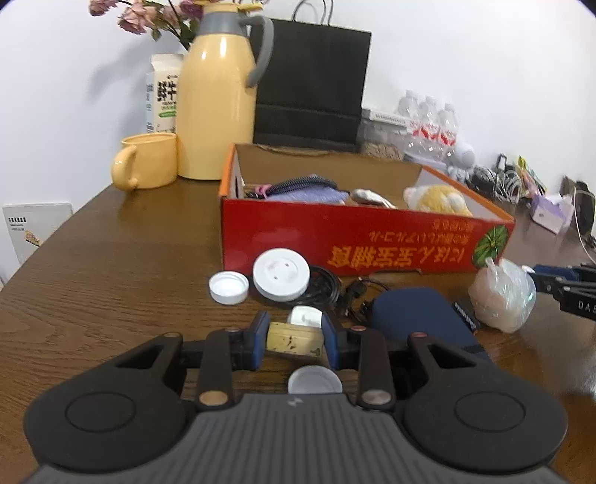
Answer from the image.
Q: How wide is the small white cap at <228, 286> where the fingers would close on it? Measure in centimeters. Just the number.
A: 3.0
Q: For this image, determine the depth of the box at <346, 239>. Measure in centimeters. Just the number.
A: 22.3
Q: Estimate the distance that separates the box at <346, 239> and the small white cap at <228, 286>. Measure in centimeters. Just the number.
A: 10.0
